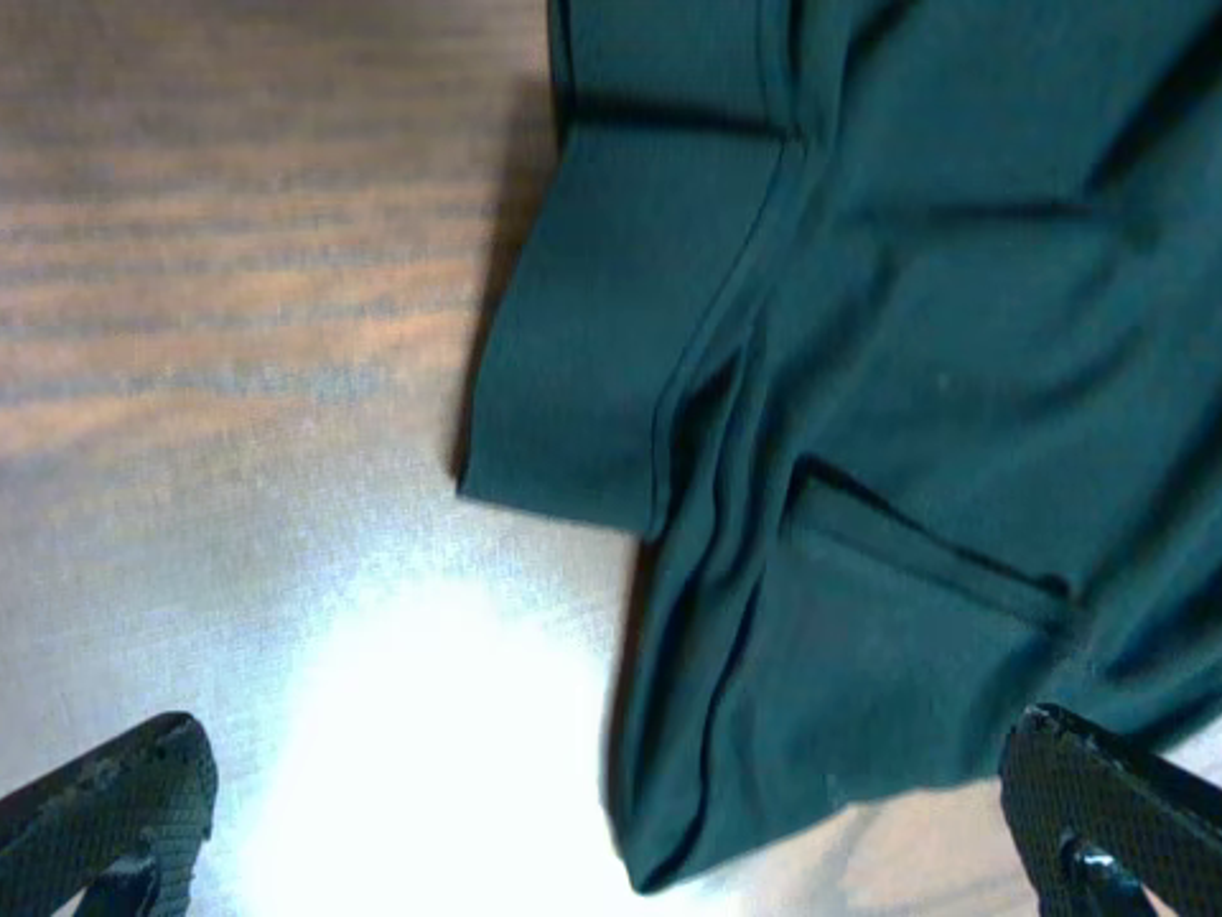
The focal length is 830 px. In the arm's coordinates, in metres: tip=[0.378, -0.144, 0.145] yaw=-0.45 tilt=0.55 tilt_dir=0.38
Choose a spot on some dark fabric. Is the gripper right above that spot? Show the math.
Dark fabric: at (955, 329)
Spot straight below the gripper: (402, 544)
Offset right in the image ≈ 0.196 m
Offset up in the image ≈ 0.069 m
Image right, in the arm's axes = (cos(yaw), sin(yaw)) = (cos(-0.45), sin(-0.45)) = (0.900, -0.435)
Image up, in the arm's axes = (-sin(yaw), cos(yaw)) = (0.435, 0.900)
Move = offset right * image right + offset up * image up = 0.196 * (0.900, -0.435) + 0.069 * (0.435, 0.900) = (0.206, -0.023) m
Goal = tip + move = (0.378, -0.144) + (0.206, -0.023) = (0.584, -0.167) m
Distance to move = sqrt(0.206^2 + (-0.023)^2) = 0.207 m
Lined up (within 0.02 m)? 0.207 >= 0.02, so no
